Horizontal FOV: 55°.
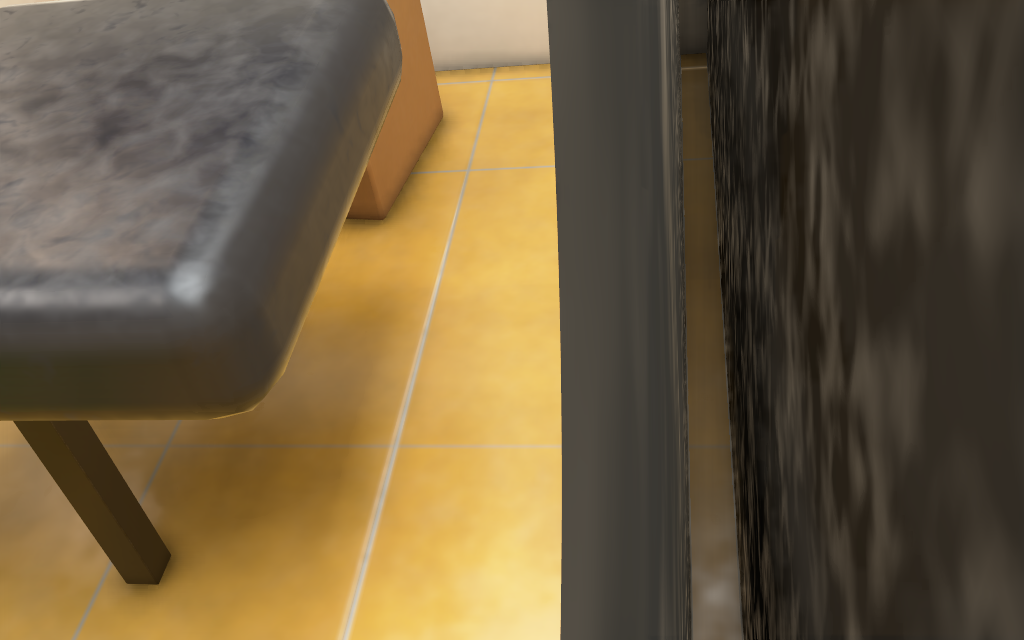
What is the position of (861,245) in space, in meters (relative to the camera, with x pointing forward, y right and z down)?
(0.269, 0.096, -0.020)

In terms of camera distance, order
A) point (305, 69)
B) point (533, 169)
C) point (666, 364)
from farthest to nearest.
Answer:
point (533, 169), point (305, 69), point (666, 364)

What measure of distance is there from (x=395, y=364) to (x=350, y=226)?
34.2cm

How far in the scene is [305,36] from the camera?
1017 millimetres

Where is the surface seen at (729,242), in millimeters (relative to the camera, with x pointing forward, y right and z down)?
(1075, 238, -85)

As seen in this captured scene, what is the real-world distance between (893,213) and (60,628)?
1.079 meters

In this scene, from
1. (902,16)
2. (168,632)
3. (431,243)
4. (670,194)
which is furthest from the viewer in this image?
(431,243)

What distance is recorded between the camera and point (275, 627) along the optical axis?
3.377 feet

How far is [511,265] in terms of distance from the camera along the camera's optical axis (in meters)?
1.429

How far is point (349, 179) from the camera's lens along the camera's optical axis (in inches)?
38.47

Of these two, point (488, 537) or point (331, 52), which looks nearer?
point (331, 52)

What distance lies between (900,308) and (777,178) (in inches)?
11.73

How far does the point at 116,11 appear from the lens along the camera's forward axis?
1.134 m

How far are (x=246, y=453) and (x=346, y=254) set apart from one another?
1.297ft

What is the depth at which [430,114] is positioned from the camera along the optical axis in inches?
67.16

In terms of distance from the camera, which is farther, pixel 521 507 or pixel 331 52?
pixel 521 507

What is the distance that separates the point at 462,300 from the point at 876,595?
1.143 m

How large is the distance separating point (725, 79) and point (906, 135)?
0.916m

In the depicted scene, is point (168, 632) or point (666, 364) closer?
point (666, 364)

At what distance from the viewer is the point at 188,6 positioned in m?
1.116

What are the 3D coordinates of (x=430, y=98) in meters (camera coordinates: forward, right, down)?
(1.700, -0.141, -0.383)

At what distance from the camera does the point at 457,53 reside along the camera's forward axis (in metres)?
1.878

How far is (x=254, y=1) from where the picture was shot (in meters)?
1.101
